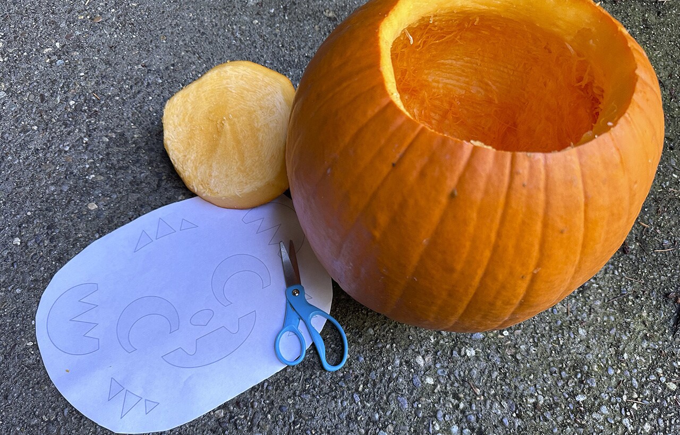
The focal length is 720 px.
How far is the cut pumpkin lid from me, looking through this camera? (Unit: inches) 28.4 inches
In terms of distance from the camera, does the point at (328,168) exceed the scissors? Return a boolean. false
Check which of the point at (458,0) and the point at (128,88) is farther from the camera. the point at (128,88)
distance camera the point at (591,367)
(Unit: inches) 26.7 inches
